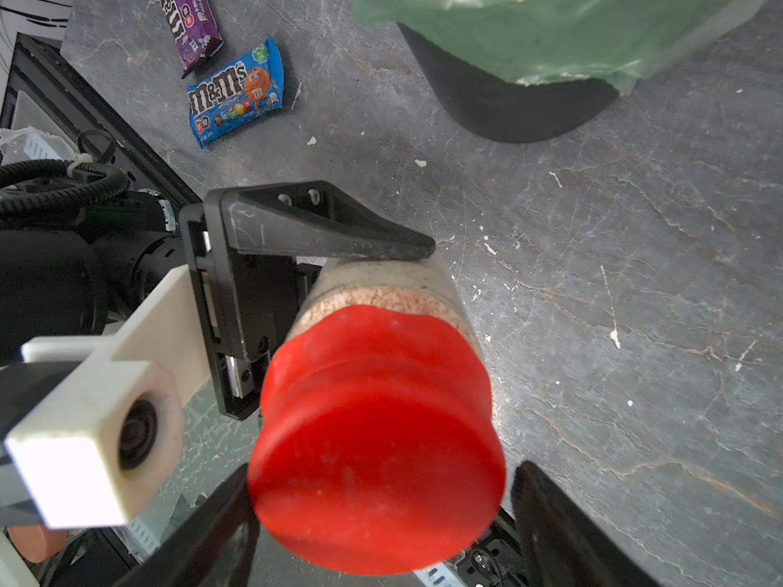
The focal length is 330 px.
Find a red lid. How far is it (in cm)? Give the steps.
Location: (375, 457)
Edge pixels: (264, 424), (505, 464)
Span in pixels = √((505 - 264)² + (464 - 424)²) = 244 px
True span ≈ 5.8 cm
Depth = focal length · true span / span in pixels = 330 · 5.8 / 244 = 7.8 cm
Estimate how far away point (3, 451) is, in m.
0.074
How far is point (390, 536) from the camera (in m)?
0.082
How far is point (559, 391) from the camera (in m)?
0.299
